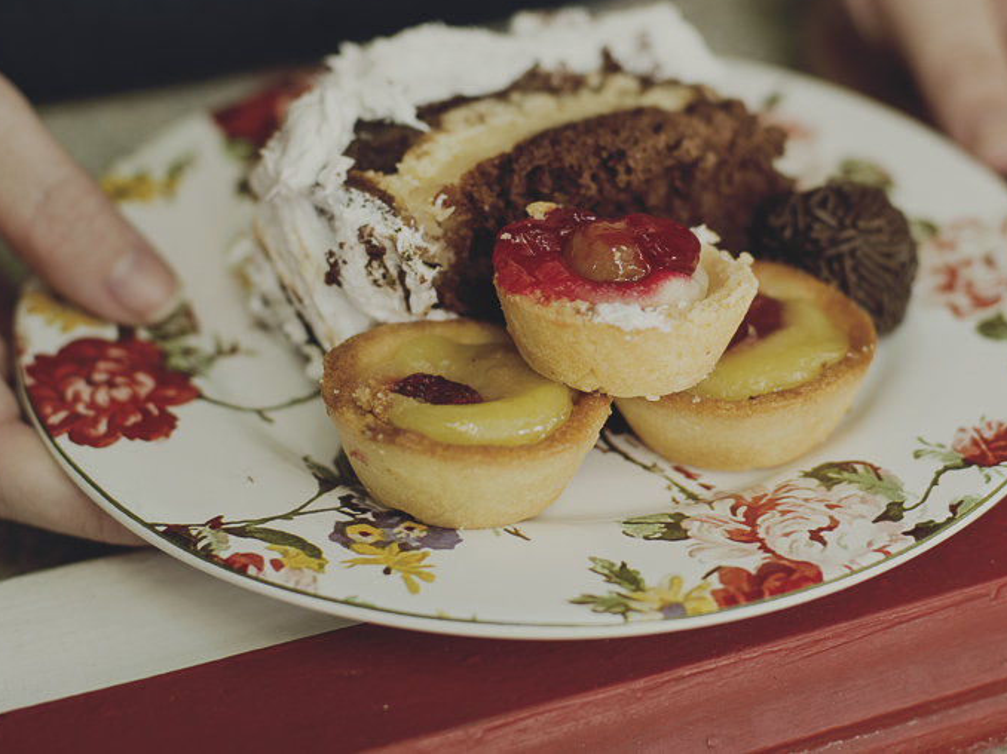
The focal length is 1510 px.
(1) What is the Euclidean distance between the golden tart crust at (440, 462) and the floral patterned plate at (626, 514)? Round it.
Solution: approx. 4 centimetres
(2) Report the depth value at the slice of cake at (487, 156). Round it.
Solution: approx. 31 centimetres
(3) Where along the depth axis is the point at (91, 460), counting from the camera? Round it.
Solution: approx. 27 centimetres
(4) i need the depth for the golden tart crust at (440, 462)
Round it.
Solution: approx. 25 centimetres
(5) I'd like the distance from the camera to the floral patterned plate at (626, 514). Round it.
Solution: approx. 27 centimetres
